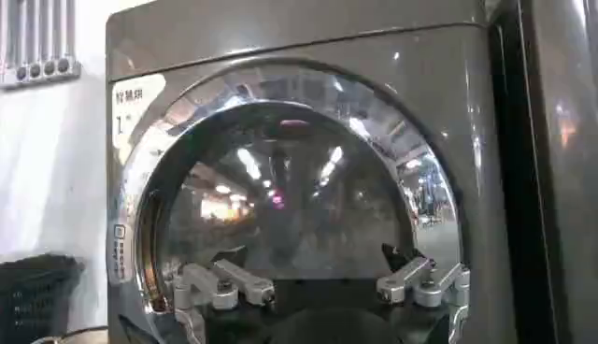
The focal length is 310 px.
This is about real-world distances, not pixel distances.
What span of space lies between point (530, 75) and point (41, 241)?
2.083 metres

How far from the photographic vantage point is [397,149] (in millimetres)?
436

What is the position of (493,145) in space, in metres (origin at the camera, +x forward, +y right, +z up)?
(0.439, 0.273, 0.047)

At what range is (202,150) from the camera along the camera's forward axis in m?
0.526

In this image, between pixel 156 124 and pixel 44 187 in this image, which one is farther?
pixel 44 187

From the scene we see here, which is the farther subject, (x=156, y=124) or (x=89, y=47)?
(x=89, y=47)

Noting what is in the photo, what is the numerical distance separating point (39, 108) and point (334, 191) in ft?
6.220

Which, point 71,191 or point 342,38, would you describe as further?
point 71,191

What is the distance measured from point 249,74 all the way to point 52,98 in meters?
1.694

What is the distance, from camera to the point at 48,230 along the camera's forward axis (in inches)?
61.96

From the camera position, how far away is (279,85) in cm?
47.8

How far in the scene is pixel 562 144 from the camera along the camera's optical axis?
41.9cm

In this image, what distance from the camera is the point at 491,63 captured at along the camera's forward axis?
50.1cm

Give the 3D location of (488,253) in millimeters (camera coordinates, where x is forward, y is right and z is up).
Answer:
(415, 251, -102)

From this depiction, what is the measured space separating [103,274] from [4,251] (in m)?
0.656

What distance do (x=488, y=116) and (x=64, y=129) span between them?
6.202 ft

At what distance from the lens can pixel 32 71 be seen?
5.302ft

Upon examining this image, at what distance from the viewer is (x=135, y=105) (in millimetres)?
556

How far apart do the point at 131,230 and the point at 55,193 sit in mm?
1482

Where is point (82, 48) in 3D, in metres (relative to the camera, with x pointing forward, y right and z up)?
(1.582, -1.138, 0.670)

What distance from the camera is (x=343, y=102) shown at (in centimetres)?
45.8
